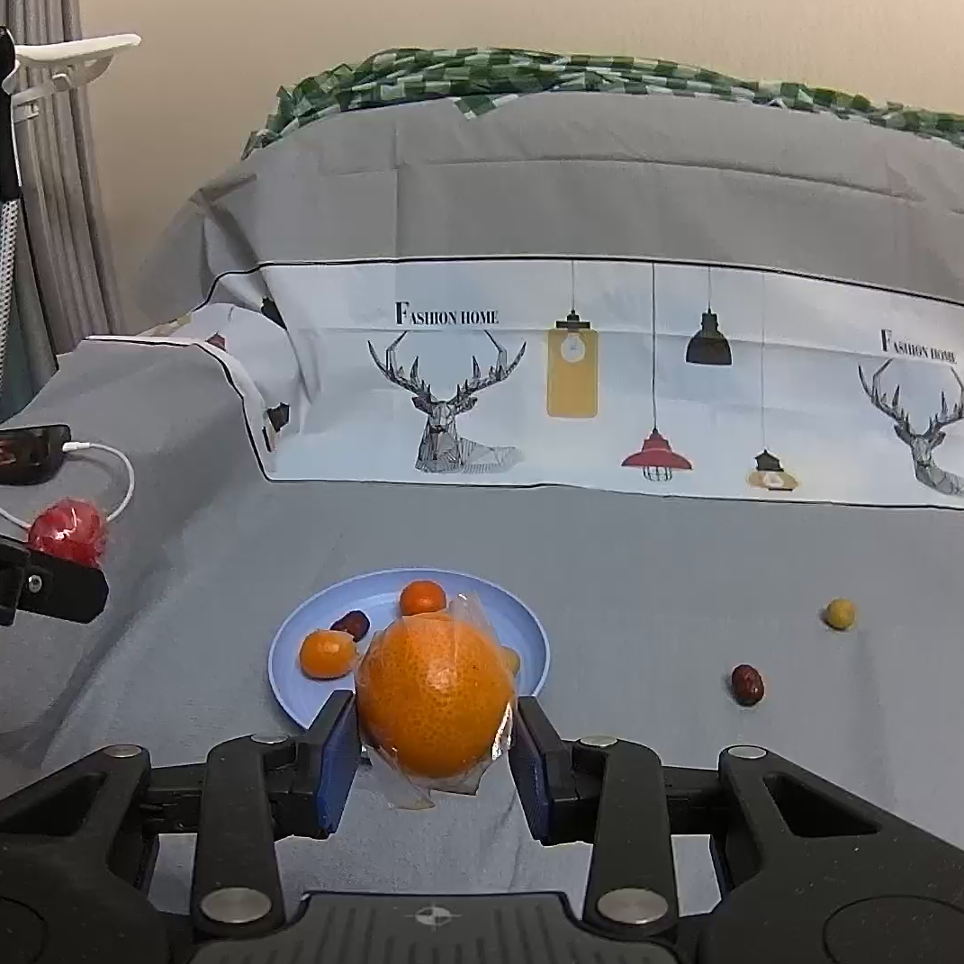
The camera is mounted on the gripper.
How much is the width of the orange fruit seen at (434, 686)? Reply in plain English.
Answer: My estimate is 31 millimeters.
